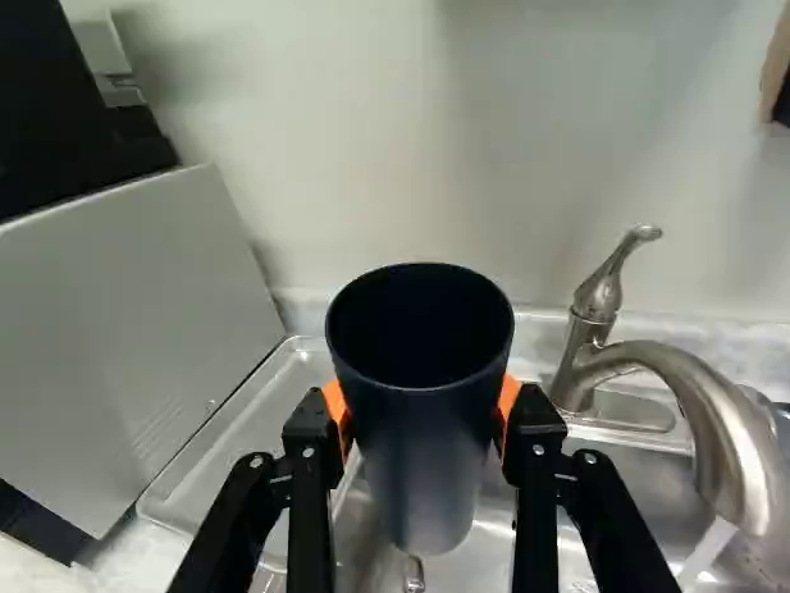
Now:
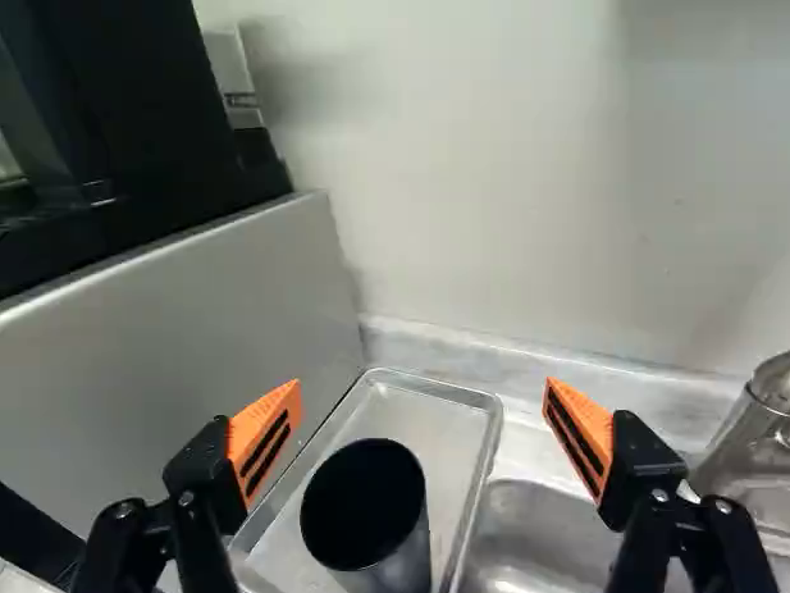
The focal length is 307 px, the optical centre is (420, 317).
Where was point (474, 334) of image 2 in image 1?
hidden
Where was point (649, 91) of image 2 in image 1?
[476, 66]
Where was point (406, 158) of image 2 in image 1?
[291, 131]
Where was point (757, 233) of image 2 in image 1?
[577, 184]
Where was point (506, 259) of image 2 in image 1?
[394, 222]
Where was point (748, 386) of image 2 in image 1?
[572, 307]
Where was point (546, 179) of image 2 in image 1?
[412, 147]
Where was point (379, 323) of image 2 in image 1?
[294, 293]
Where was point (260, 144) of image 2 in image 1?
[141, 120]
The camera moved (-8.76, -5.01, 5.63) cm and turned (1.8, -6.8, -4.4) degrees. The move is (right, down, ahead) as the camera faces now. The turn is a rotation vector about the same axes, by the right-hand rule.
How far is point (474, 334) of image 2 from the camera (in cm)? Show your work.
In image 1: hidden, so can't triangulate
Depth by eye ≈ 48.3 cm
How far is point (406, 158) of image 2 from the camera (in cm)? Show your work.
In image 1: (291, 131)
Lens distortion: small
Corrected for the turn = (291, 131) rotated by (-1.8, 6.8, 4.4) degrees = (347, 143)
Disparity in x = 347 − 406 = -59 px
Pixels from centre = 347 − 420 = -73 px
Depth = (focal length × move right − pixels from centre × move ahead) / disparity = (307 × (-8.76) − (-73) × 5.63) / (-59) = (-2689.32 − (-410.99)) / (-59) = -2278.33 / (-59) = 38.6 cm
